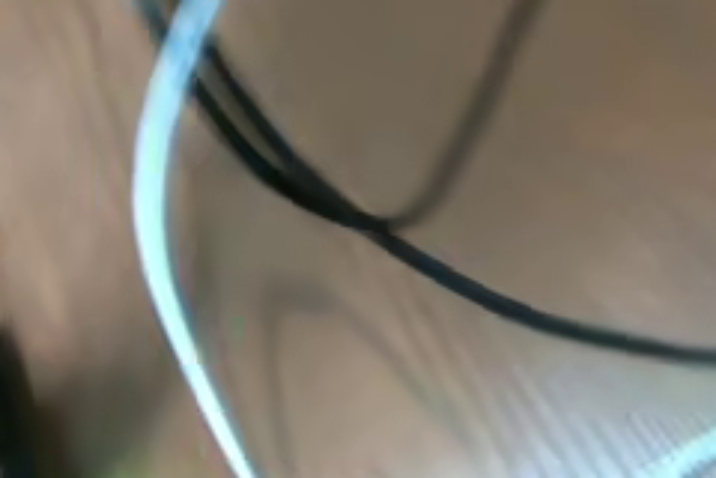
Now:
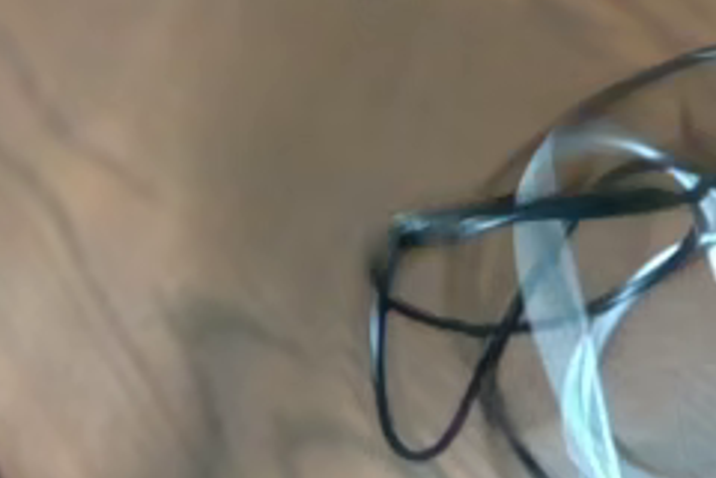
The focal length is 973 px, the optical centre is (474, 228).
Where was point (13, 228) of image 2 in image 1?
[40, 24]
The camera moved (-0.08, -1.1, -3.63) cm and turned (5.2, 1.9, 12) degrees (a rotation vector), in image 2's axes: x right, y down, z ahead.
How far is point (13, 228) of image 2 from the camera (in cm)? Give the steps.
Same point in image 1: (40, 24)
Lens distortion: small
Corrected for the turn = (40, 24) rotated by (-5.2, -1.9, -12) degrees = (-18, 210)
Shift in x = -18 - 13 = -31 px
Pixels from centre = -18 - 474 = -492 px
Depth = (focal length * move right - pixels from centre * move ahead) / shift = (973 * (-0.08) - (-492) * (-3.63)) / (-31) = (-77.84 - 1785.96) / (-31) = -1863.8 / (-31) = 60.1 cm
